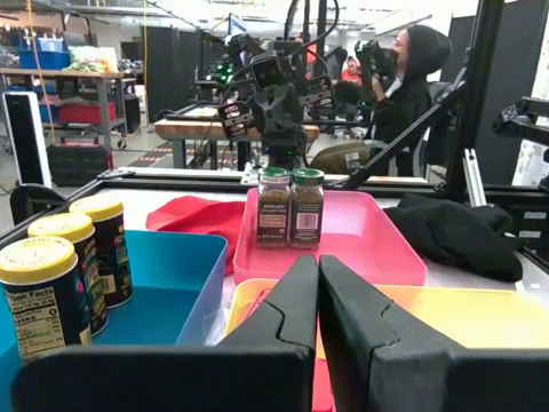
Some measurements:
What's the real length of the green-lidded jar located at (308, 188), longest dimension in inches? 4.4
How wide should I open the fingers to get around the green-lidded jar located at (308, 188) in inches? 1.7
Of the round yellow lid located at (36, 259) and the green-lidded jar located at (308, 188), which is a longer way from the camera? green-lidded jar
Guess how far the pink plastic tray is from the lens. (in inches) 22.0
